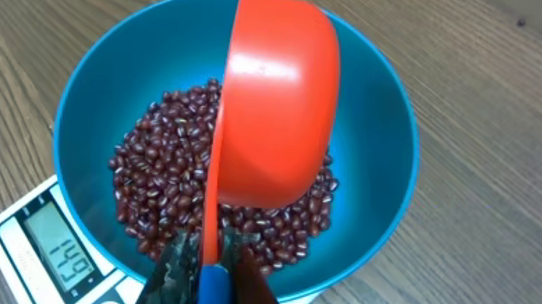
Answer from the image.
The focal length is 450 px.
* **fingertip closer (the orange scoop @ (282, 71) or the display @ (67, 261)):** The orange scoop.
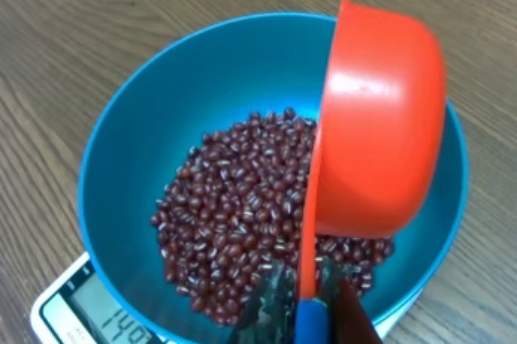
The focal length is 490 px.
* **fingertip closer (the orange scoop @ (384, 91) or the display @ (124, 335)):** The orange scoop.
